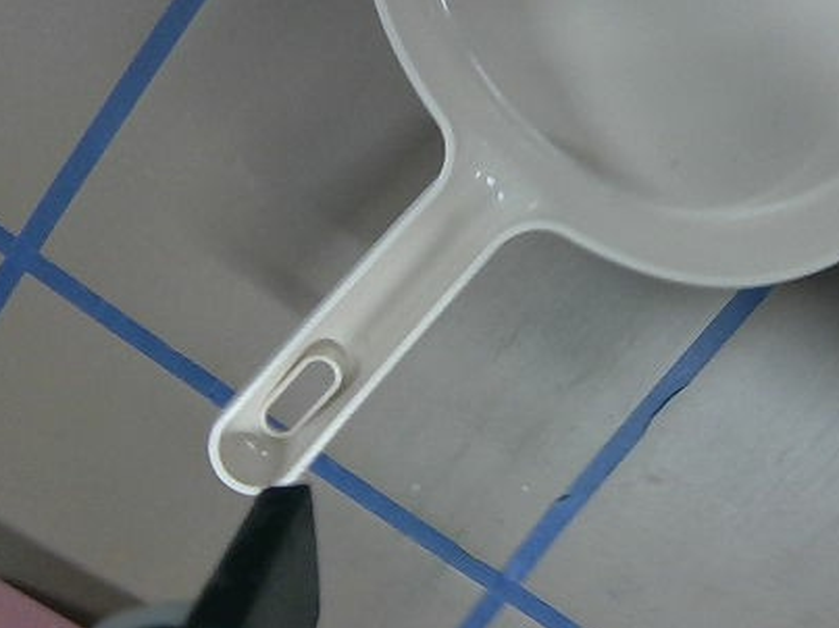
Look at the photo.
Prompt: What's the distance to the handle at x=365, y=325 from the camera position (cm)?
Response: It's 31.3 centimetres away.

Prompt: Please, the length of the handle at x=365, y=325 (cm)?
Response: That's around 12.9 centimetres.

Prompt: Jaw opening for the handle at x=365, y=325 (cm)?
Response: Best guess: 2.9 centimetres.

